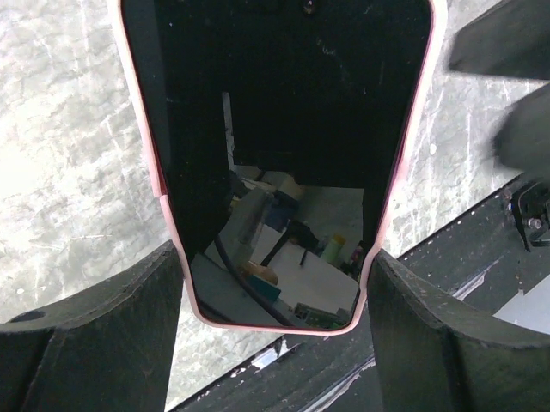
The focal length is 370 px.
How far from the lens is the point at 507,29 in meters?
0.109

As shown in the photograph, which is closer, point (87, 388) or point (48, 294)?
point (87, 388)

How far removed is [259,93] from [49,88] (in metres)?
0.172

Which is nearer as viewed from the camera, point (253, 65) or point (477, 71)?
point (253, 65)

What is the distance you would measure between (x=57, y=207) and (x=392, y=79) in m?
0.204

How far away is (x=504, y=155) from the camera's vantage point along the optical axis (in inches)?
2.46

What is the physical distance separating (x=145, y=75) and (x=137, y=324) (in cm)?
6.4

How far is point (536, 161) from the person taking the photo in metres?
0.060

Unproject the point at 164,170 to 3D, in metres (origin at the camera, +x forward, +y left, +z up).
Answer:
(0.108, 0.031, 0.010)

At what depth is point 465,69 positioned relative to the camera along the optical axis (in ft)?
0.388

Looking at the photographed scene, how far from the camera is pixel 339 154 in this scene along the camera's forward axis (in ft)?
0.346

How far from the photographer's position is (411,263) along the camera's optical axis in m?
0.325

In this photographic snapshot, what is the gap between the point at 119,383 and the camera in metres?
0.090

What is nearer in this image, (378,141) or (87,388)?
(87,388)

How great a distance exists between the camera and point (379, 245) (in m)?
0.125

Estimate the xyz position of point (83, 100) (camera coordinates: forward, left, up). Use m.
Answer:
(0.220, 0.110, 0.061)
